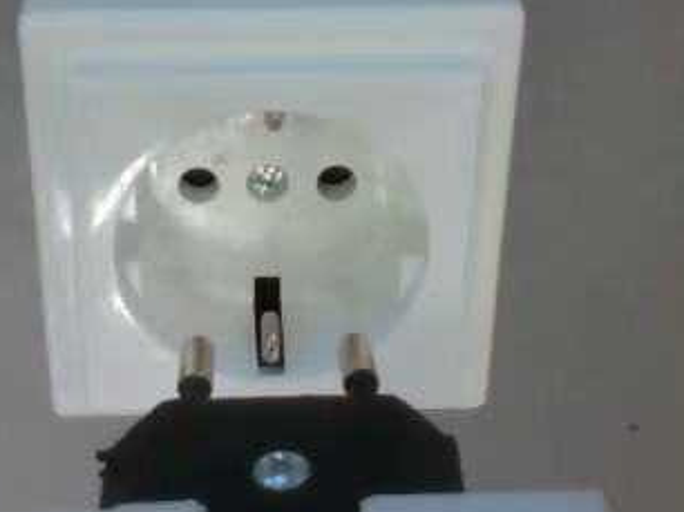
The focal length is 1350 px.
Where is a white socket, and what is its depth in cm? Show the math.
Pixel: (273, 74)
Edges: (32, 154), (508, 145)
Apparent size = √((508 − 32)² + (154 − 145)²) = 476 px
Real size ≈ 5.9 cm
Depth = focal length × real size / apparent size = 1350 × 5.9 / 476 = 16.7 cm
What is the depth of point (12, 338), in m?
0.238
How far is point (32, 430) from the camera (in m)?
0.248
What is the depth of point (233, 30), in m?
0.159
